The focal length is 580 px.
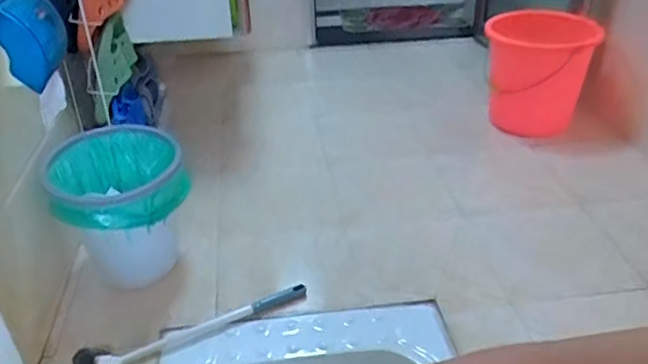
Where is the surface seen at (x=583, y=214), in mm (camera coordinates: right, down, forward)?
(652, 81, 1447)

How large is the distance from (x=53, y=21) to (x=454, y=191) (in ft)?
3.228

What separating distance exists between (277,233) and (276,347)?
11.37 inches

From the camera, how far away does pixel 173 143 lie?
3.966 ft

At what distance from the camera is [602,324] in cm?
117.3

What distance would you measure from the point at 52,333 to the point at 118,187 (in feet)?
1.056

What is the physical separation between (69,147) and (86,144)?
3.3cm

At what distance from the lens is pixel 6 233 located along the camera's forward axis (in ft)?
3.337

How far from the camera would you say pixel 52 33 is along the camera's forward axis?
89.2cm

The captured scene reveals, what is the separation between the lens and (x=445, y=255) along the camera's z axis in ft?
4.312

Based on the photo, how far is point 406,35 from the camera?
234.5cm

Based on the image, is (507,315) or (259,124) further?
(259,124)

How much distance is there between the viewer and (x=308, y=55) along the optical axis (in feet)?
6.993

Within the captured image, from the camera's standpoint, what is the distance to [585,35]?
1.635 meters

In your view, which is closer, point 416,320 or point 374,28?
point 416,320

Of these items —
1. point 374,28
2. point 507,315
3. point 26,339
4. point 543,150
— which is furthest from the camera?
point 374,28

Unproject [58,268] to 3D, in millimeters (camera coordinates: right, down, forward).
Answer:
(-504, 164, 1092)

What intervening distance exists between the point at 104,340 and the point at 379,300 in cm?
56.1

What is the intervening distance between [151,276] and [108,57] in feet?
1.683

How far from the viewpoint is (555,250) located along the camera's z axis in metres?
1.407

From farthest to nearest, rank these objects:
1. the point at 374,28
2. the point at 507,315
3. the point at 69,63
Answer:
the point at 374,28, the point at 69,63, the point at 507,315

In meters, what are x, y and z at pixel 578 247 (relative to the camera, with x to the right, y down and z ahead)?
(0.622, 0.161, 1.404)

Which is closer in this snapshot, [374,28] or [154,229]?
[154,229]
